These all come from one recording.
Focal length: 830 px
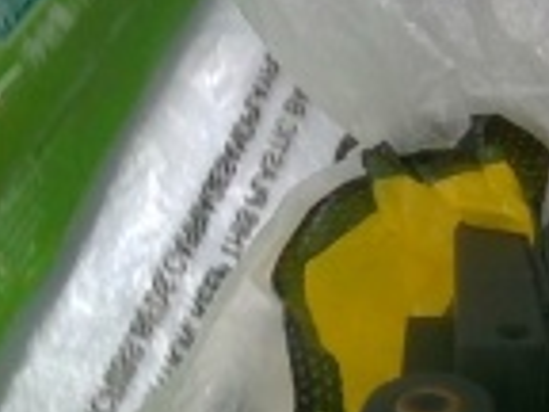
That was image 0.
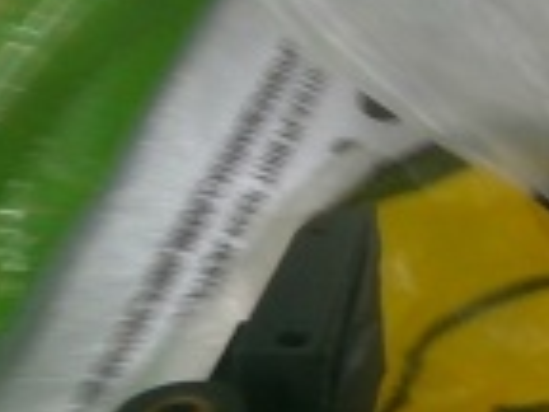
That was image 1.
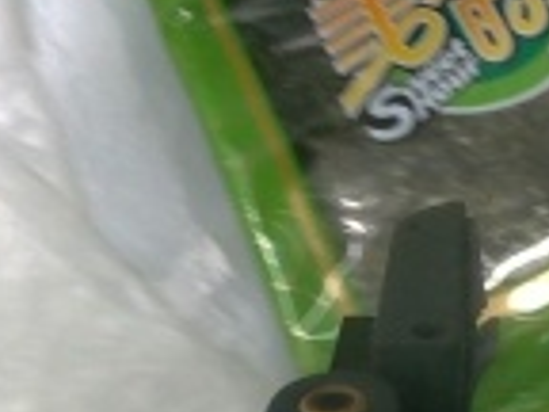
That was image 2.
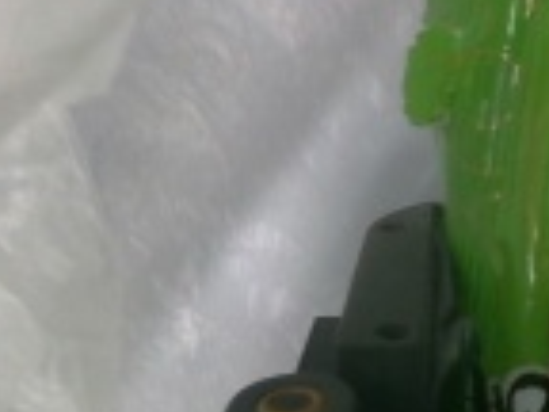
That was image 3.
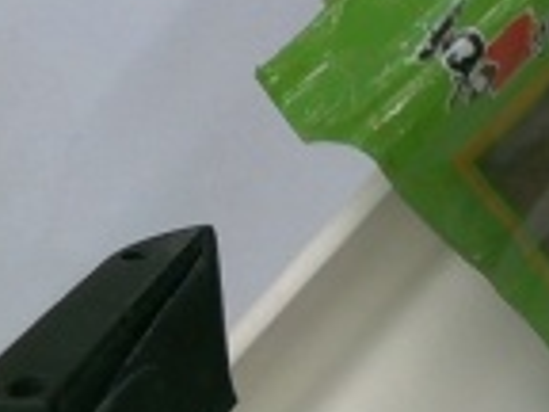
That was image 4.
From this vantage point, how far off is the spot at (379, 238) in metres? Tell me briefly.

It's about 0.180 m away.

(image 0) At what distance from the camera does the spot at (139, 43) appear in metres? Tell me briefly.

Roughly 0.136 m.

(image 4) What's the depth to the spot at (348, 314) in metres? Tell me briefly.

Its depth is about 0.213 m.

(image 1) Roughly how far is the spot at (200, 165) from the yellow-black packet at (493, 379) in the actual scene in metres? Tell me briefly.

I get 0.067 m.

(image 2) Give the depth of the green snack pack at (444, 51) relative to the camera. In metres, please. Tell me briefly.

Its depth is about 0.153 m.

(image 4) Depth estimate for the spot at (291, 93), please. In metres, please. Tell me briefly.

Roughly 0.133 m from the viewpoint.

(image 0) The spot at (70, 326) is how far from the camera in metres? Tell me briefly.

Roughly 0.123 m from the viewpoint.

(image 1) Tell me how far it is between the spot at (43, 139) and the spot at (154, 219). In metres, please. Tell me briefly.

Roughly 0.020 m.

